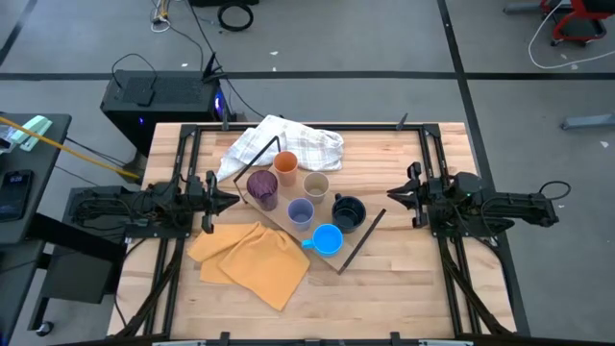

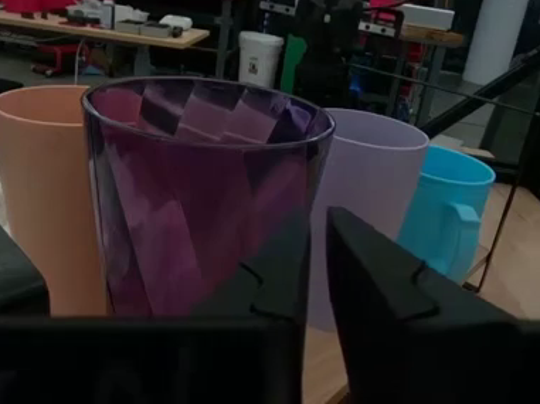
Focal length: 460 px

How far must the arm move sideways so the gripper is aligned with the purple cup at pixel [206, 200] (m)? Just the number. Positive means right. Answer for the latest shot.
-0.035

